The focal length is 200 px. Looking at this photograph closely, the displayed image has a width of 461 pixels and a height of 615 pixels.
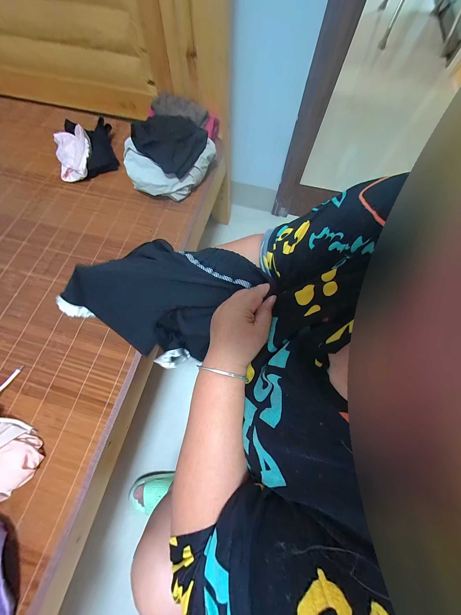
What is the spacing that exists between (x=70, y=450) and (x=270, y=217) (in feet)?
3.76

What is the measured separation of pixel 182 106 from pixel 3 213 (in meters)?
0.57

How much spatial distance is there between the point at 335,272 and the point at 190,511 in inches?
11.00

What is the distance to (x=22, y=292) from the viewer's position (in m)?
0.47

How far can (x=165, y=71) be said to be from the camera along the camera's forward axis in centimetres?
56.1

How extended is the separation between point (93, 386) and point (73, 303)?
0.567 feet

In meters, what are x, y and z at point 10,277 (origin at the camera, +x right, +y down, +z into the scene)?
(-0.528, -0.072, 0.487)

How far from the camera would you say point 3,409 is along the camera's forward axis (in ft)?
1.29

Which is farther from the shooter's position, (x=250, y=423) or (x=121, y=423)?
(x=121, y=423)

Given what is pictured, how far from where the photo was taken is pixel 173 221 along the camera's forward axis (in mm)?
531

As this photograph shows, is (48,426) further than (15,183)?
No

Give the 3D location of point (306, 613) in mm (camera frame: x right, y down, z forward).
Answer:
(41, 166, 111)

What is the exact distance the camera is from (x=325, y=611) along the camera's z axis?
0.11m

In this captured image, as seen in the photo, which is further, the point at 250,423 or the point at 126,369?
the point at 126,369

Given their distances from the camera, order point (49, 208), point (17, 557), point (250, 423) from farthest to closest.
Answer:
point (49, 208) → point (17, 557) → point (250, 423)

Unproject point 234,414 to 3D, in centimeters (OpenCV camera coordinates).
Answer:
(0.4, 11.9, 22.7)

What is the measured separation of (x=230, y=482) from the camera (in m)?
0.21

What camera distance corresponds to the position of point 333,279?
0.22 meters

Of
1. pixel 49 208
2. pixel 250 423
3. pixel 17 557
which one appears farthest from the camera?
pixel 49 208

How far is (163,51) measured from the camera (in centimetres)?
52.5

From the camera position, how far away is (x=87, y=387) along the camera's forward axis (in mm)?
399

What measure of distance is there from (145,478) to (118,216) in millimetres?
797

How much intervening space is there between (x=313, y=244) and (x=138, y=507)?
86.9cm
